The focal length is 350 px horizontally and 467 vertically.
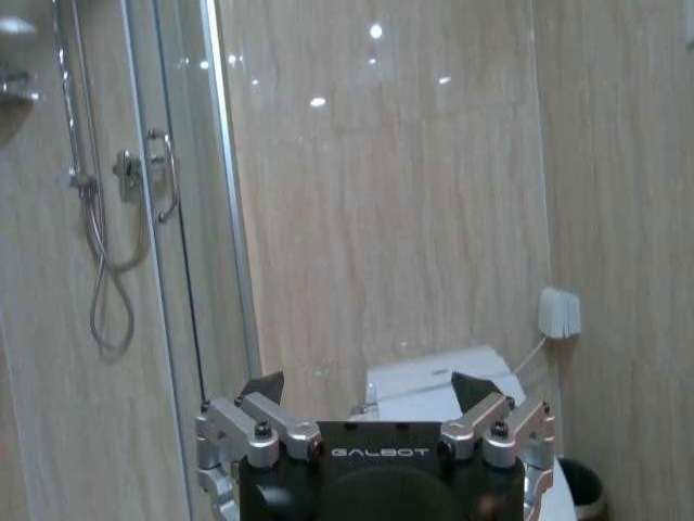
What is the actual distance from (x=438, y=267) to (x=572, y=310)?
44.2cm

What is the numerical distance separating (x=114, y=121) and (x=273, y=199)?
0.600 meters

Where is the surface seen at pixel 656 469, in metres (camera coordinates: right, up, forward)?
(0.781, -0.396, 0.907)

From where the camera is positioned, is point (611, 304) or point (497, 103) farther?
point (497, 103)

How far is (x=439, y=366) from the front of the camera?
1.090 meters

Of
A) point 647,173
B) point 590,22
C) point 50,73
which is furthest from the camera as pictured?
point 50,73

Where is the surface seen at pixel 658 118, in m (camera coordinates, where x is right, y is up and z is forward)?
(0.708, 0.249, 0.819)

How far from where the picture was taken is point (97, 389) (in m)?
1.278

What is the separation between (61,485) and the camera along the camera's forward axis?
4.229 feet

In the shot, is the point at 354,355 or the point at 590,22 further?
the point at 354,355

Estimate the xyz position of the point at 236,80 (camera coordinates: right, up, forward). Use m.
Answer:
(-0.408, 0.488, 1.265)

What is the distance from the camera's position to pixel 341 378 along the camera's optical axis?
1.304 meters

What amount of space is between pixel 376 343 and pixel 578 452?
75.4 cm

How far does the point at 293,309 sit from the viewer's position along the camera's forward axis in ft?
4.238

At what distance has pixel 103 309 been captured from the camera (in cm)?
126.9

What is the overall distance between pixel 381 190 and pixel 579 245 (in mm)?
659

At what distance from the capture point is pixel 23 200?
4.092 feet

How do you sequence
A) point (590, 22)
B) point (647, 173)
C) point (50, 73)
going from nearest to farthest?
point (647, 173) < point (590, 22) < point (50, 73)

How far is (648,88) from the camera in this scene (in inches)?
32.91

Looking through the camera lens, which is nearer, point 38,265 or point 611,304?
point 611,304

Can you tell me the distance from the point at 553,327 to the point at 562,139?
466 millimetres

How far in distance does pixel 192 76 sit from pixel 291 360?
0.844 metres

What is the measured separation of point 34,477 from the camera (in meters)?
1.283
